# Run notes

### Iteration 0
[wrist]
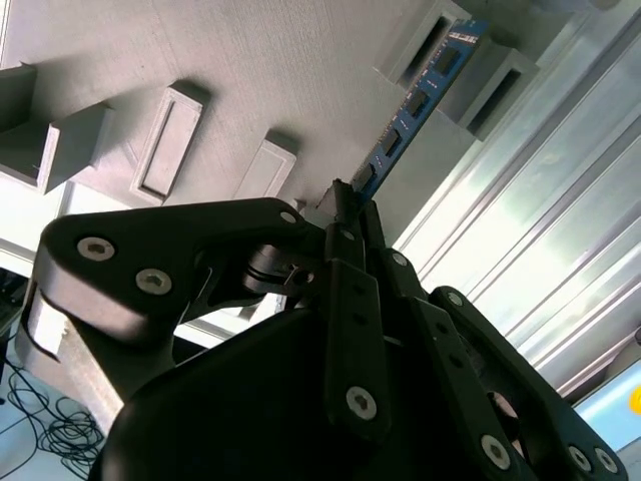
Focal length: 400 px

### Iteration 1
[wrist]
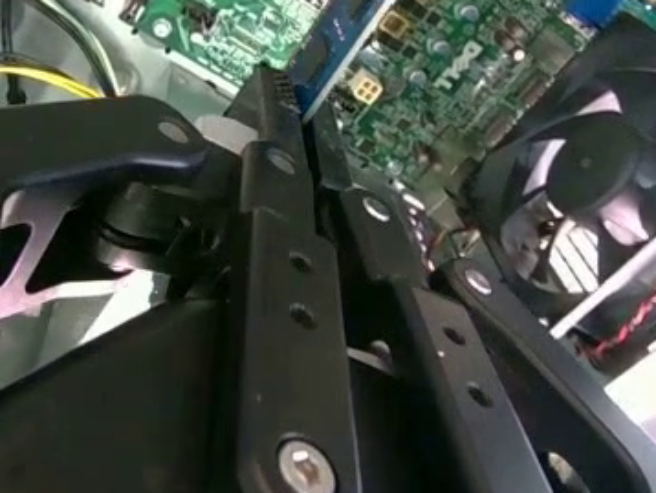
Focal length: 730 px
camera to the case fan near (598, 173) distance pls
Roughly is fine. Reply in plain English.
The case fan near (598, 173) is at a depth of 252 mm.
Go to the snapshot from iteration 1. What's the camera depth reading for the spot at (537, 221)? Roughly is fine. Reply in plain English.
The camera sees the spot at (537, 221) at a depth of 276 mm.
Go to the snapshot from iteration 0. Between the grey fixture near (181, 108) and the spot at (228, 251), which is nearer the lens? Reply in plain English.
Weighing the spot at (228, 251) against the grey fixture near (181, 108) for camera distance, the nearer is the spot at (228, 251).
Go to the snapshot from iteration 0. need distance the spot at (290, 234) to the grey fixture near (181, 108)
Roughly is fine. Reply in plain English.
The grey fixture near (181, 108) lies at a distance from the spot at (290, 234) of about 101 mm.
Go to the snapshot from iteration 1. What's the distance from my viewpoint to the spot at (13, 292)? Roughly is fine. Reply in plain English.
The scene depth at the spot at (13, 292) is 94 mm.
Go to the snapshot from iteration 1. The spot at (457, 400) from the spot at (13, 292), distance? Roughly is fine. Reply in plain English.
The distance from the spot at (457, 400) to the spot at (13, 292) is 58 mm.
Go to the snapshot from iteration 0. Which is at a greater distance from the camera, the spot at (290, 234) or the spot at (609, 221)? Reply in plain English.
Between the spot at (290, 234) and the spot at (609, 221), the greater distance from the camera belongs to the spot at (609, 221).
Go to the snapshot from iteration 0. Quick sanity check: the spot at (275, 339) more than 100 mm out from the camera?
No.
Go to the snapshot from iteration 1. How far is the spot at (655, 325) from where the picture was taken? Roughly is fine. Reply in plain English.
The camera's distance to the spot at (655, 325) comes out to 229 mm.
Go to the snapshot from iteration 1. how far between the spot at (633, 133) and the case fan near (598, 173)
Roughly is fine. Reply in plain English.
The case fan near (598, 173) lies at a distance from the spot at (633, 133) of about 17 mm.
